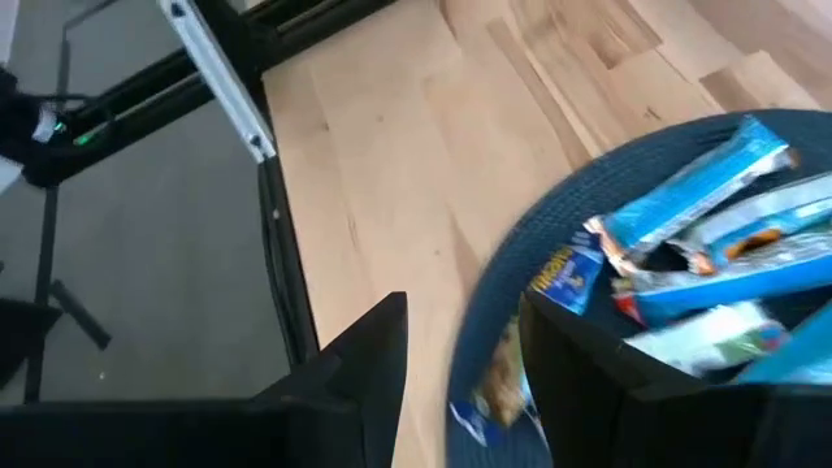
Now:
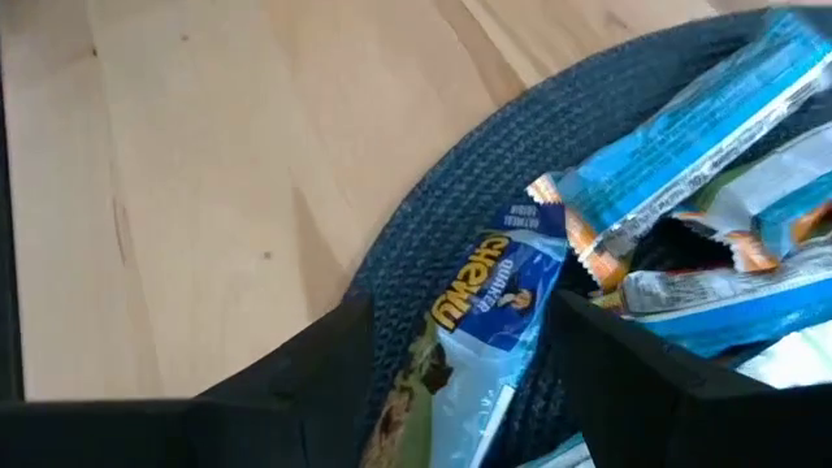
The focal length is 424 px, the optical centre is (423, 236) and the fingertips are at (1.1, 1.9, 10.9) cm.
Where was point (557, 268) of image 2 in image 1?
[598, 267]
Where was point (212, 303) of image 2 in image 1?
[407, 277]
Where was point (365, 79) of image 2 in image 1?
[490, 148]
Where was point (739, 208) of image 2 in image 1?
[700, 240]
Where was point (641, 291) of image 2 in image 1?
[640, 280]
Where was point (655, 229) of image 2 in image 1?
[658, 248]
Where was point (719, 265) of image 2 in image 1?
[683, 269]
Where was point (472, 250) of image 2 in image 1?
[553, 254]
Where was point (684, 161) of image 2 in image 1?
[675, 212]
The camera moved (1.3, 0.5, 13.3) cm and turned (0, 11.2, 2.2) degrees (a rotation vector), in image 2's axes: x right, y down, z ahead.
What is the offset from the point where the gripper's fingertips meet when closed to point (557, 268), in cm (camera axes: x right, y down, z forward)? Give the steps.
Same point in image 1: (598, 267)
Lens distortion: small
With the camera's turn undone = (598, 267) rotated by (0, -11.2, -2.2) degrees = (508, 260)
Disparity in x = 508 − 557 = -49 px
Pixels from centre = 508 − 423 = 85 px
Depth = (focal length × move right − pixels from centre × move ahead) ÷ disparity = (424 × 1.3 − 85 × 13.3) ÷ (-49) = (551.2 − 1130.5) ÷ (-49) = -579.3 ÷ (-49) = 11.8 cm
Right of the camera = (x − centre x) × depth ÷ focal length = (557 − 423) × 11.8 ÷ 424 = 3.7 cm
Down from the camera = (y − centre y) × depth ÷ focal length = (268 − 236) × 11.8 ÷ 424 = 0.9 cm
From the fingertips = (right, down, depth) − fingertips = (3.7, 0.9, 11.8) − (1.1, 1.9, 10.9) = (2.6, -1.0, 0.9) cm
Would the fingertips close on that exact spot? maybe
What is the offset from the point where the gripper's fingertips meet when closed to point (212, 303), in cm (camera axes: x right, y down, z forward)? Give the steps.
Same point in image 1: (407, 277)
Lens distortion: small
With the camera's turn undone = (407, 277) rotated by (0, -11.2, -2.2) degrees = (324, 280)
Disparity in x = 324 − 212 = 112 px
Pixels from centre = 324 − 423 = -99 px
Depth = (focal length × move right − pixels from centre × move ahead) ÷ disparity = (424 × 1.3 − (-99) × 13.3) ÷ 112 = (551.2 − (-1316.7)) ÷ 112 = 1867.9 ÷ 112 = 16.7 cm
Right of the camera = (x − centre x) × depth ÷ focal length = (212 − 423) × 16.7 ÷ 424 = -8.3 cm
Down from the camera = (y − centre y) × depth ÷ focal length = (303 − 236) × 16.7 ÷ 424 = 2.6 cm
From the fingertips = (right, down, depth) − fingertips = (-8.3, 2.6, 16.7) − (1.1, 1.9, 10.9) = (-9.4, 0.7, 5.8) cm
Would the fingertips close on that exact spot? no
